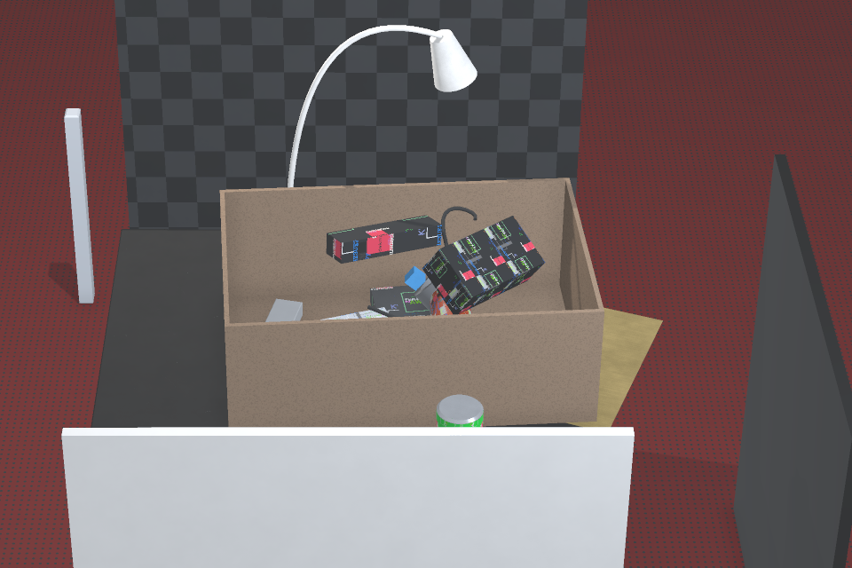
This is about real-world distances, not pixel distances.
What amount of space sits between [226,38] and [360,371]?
866 mm

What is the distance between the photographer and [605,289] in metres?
5.381

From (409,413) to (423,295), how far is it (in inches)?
10.14

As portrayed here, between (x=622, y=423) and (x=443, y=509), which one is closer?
(x=443, y=509)

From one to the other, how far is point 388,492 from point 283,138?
1057mm

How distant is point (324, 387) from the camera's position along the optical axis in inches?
149.17

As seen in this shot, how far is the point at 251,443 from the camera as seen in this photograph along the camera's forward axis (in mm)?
3569

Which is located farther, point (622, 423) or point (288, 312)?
point (622, 423)

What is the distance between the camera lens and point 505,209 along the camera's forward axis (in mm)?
4098

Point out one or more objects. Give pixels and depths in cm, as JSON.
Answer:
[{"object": "block", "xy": [414, 278], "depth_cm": 406.1}]

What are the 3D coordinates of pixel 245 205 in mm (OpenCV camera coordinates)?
(-308, -134, 4045)

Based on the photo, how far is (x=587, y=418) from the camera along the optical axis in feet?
12.707

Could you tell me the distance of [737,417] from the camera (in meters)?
4.999

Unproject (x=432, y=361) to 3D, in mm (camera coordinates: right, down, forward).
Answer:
(11, 124, 3779)

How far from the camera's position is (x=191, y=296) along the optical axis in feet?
13.627

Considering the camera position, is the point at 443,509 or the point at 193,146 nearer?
the point at 443,509

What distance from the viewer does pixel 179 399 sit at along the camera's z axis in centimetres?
390.9

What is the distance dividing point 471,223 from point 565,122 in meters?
0.454
